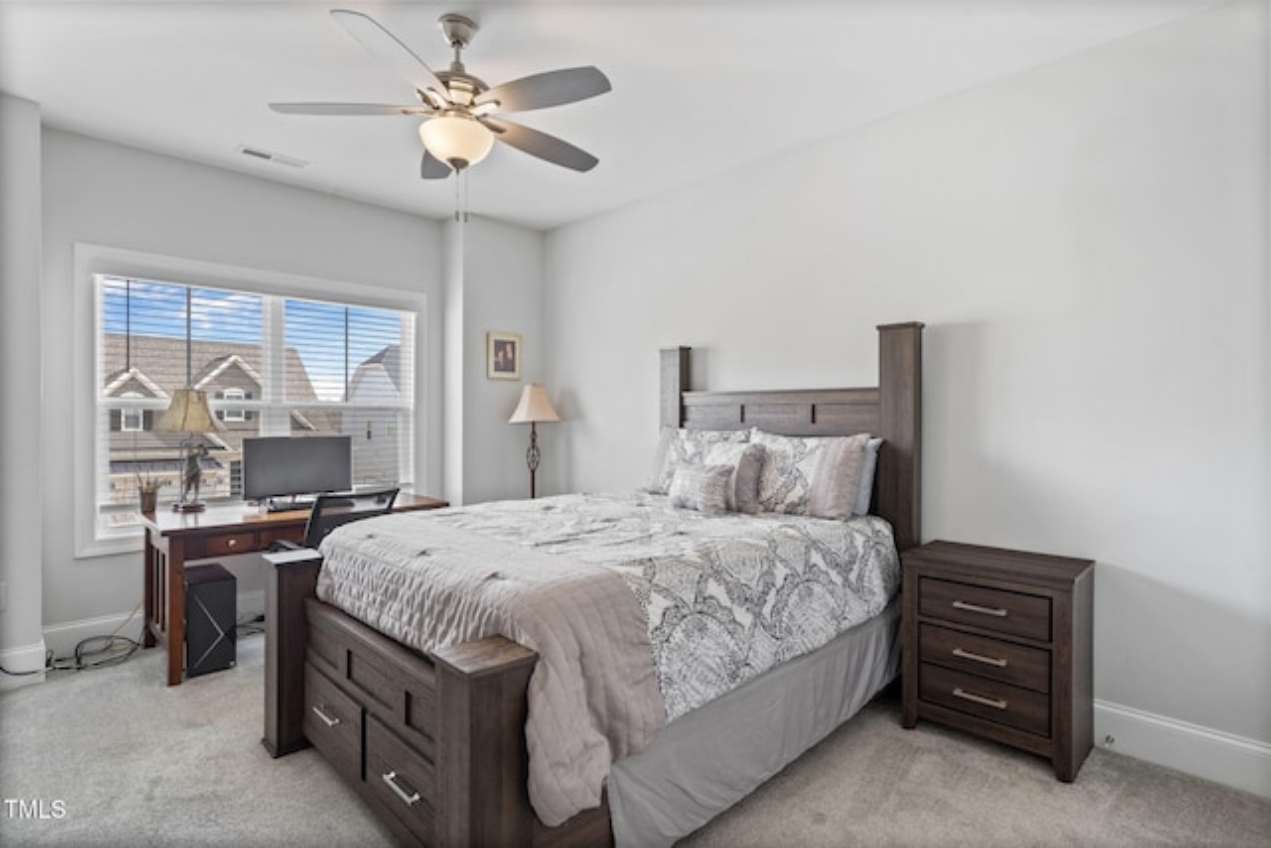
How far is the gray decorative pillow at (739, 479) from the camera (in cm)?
311.3
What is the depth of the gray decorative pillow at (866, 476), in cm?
302.1
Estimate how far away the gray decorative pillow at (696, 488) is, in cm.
306.0
